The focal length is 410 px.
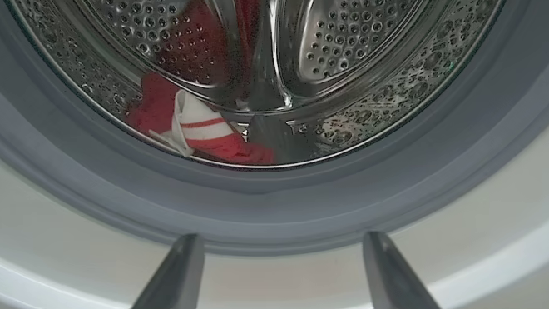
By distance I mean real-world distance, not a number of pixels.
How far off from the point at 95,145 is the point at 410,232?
0.188 metres

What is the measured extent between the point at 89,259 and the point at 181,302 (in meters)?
0.183

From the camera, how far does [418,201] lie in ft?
0.720

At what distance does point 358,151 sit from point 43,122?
181 mm

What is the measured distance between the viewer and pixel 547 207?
231 mm

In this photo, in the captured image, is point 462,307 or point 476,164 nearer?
point 476,164

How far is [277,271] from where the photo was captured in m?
0.253

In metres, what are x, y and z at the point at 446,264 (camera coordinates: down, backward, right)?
(0.071, -0.255, 0.110)

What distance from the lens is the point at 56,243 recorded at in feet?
0.750

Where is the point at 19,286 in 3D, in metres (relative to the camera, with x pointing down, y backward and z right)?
(0.077, -0.230, -0.148)

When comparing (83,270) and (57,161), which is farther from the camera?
(83,270)

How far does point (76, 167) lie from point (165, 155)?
0.217 ft

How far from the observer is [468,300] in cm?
25.3

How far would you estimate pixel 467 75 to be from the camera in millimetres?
225

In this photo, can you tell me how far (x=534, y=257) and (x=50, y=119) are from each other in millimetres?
283

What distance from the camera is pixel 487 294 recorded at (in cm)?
25.0

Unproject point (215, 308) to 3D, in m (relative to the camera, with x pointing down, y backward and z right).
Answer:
(0.104, -0.266, -0.039)

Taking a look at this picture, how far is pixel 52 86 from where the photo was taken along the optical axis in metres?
0.227

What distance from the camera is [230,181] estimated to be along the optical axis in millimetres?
260
